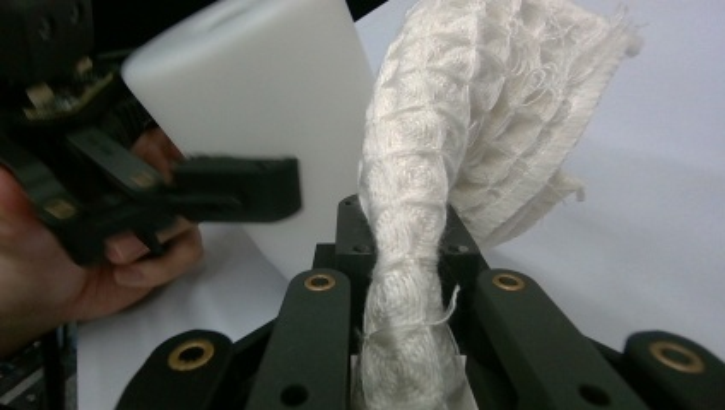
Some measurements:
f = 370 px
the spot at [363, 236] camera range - 8.8 centimetres.
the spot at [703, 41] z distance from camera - 23.0 centimetres.
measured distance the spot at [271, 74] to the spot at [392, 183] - 7.7 centimetres.
